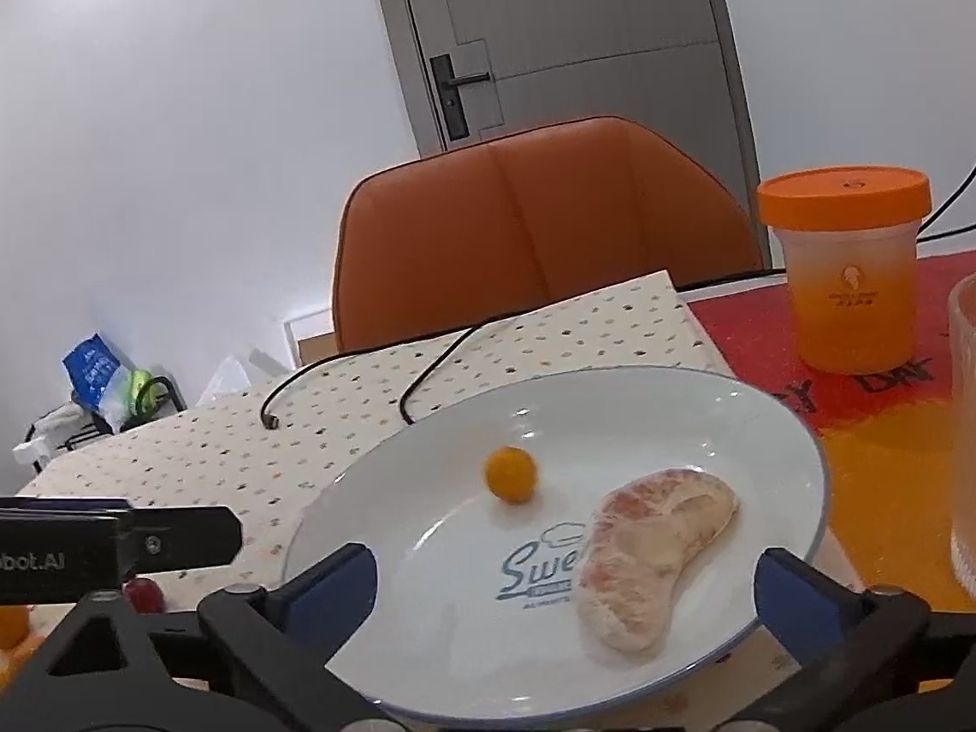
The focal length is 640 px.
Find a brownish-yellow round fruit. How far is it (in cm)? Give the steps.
Location: (508, 474)
Endpoints: (511, 446), (511, 503)
Apparent span = 503 − 446 = 57 px
True span ≈ 2.5 cm
Depth = focal length × true span ÷ apparent span = 640 × 2.5 ÷ 57 = 28.1 cm
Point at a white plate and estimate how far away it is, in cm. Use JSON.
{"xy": [475, 635], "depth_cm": 22.1}
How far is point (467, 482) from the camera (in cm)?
30.2
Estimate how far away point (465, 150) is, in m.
0.714
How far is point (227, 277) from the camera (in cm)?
169.3
